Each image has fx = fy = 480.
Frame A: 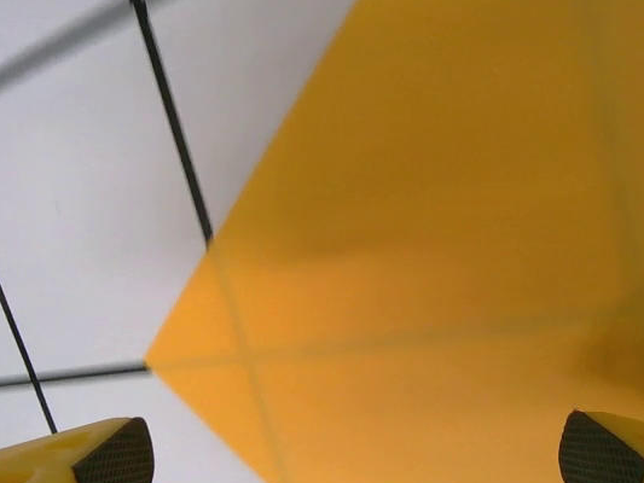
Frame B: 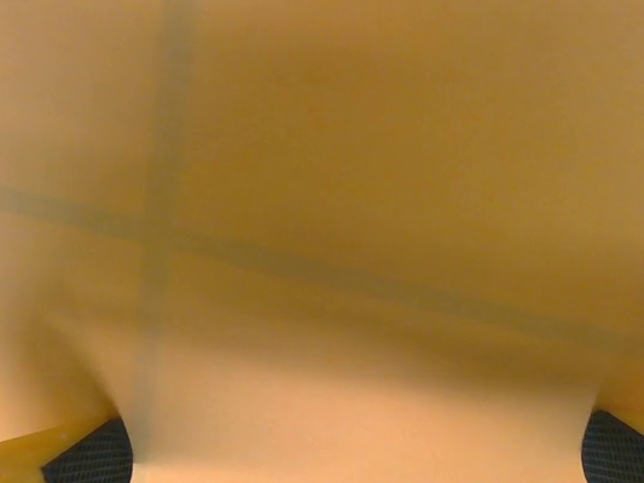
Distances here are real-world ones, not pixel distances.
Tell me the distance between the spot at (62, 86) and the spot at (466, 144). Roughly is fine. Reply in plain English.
The direct distance between the spot at (62, 86) and the spot at (466, 144) works out to 2 inches.

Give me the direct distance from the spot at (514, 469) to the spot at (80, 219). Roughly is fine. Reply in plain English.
The spot at (514, 469) and the spot at (80, 219) sit about 4 inches from each other.

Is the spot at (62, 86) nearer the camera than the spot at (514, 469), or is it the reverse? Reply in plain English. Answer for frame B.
Between the spot at (62, 86) and the spot at (514, 469), the one closer to the camera is the spot at (62, 86).

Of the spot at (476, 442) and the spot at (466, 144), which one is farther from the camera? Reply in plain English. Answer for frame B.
Of the spot at (466, 144) and the spot at (476, 442), the one sitting further away is the spot at (476, 442).

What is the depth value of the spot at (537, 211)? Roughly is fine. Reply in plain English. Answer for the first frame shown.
The z-distance from the camera to the spot at (537, 211) is 4 inches.

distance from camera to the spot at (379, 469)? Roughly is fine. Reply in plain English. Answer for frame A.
Relative to the camera, the spot at (379, 469) sits at a depth of 5 inches.

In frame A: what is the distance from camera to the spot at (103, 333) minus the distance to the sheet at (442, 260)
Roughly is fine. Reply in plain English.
Relative to the camera, the spot at (103, 333) is deeper than the sheet at (442, 260) by 2 inches.

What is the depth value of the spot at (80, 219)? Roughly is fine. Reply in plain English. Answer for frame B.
Measured from the camera, the spot at (80, 219) is 3 inches away.

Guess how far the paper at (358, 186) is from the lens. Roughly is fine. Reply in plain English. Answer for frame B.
The paper at (358, 186) is at a depth of 3 inches.

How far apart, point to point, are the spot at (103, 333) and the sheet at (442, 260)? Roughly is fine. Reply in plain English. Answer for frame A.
The Euclidean distance from the spot at (103, 333) to the sheet at (442, 260) measures 5 inches.

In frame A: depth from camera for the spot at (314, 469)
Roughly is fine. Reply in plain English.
The camera sees the spot at (314, 469) at a depth of 5 inches.

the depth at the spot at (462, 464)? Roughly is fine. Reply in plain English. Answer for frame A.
The range from the camera to the spot at (462, 464) is 5 inches.

